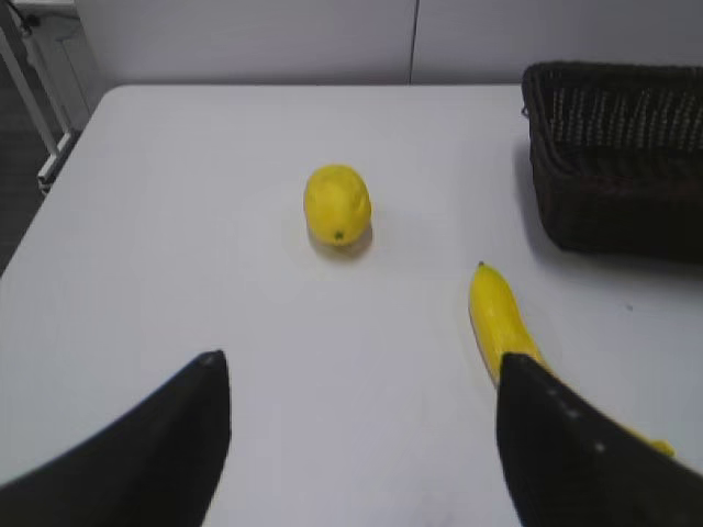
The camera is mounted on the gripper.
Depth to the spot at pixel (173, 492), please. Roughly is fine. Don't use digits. three inches
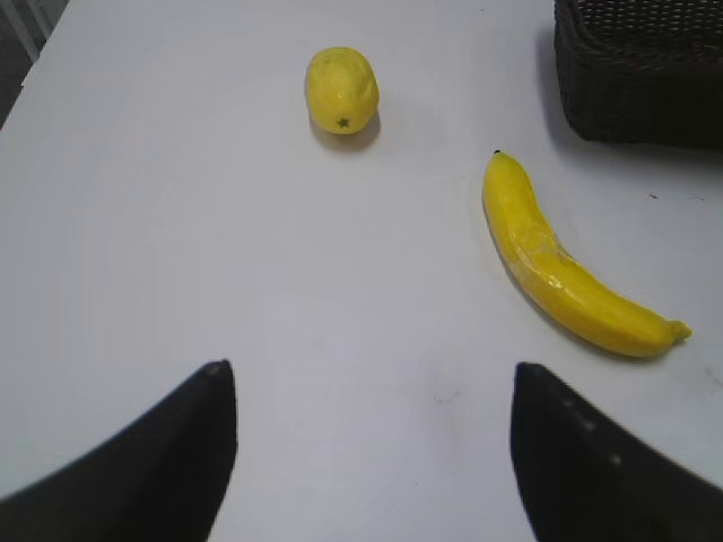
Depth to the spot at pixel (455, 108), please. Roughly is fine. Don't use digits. twenty-one inches
